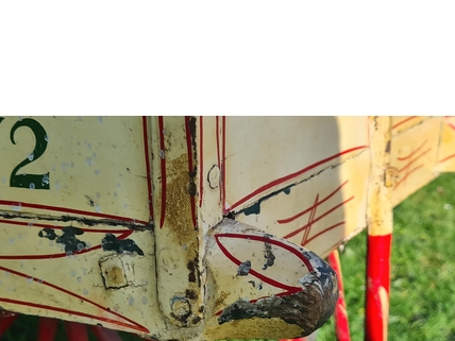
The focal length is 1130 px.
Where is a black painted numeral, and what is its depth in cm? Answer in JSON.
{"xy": [33, 156], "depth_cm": 146.9}
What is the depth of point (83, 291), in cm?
151.7
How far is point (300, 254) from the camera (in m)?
1.45
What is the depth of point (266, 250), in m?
1.45
